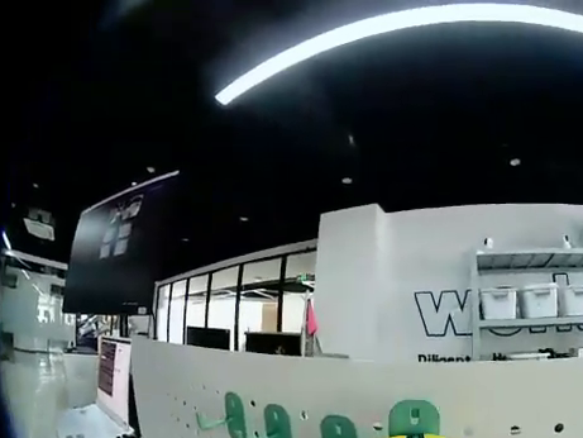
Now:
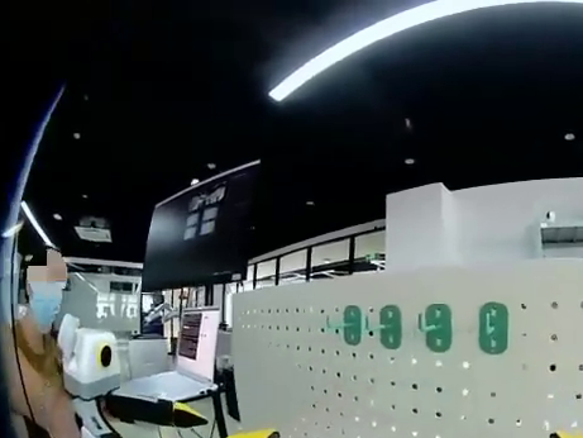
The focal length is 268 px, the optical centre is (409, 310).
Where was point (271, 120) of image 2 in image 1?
[215, 126]
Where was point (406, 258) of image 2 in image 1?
[335, 284]
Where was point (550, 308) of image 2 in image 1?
[510, 435]
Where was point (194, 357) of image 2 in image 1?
[110, 394]
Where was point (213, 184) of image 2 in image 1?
[130, 195]
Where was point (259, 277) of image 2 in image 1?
[191, 293]
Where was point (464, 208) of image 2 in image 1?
[400, 231]
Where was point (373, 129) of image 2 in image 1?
[315, 144]
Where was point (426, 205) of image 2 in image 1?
[360, 228]
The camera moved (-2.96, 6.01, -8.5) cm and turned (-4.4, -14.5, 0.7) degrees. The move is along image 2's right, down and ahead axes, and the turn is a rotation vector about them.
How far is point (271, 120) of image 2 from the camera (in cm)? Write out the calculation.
Match in image 1: (215, 126)
Lens distortion: too large to triangulate
Depth: about 178.1 cm
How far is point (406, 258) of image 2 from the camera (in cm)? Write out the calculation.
Match in image 1: (335, 284)
Lens distortion: small
Corrected for the turn = (335, 284) rotated by (4.4, 14.5, -0.7) degrees = (404, 265)
Parallax in y = 265 - 258 = 7 px, too small to triangulate
Depth: about 291.4 cm
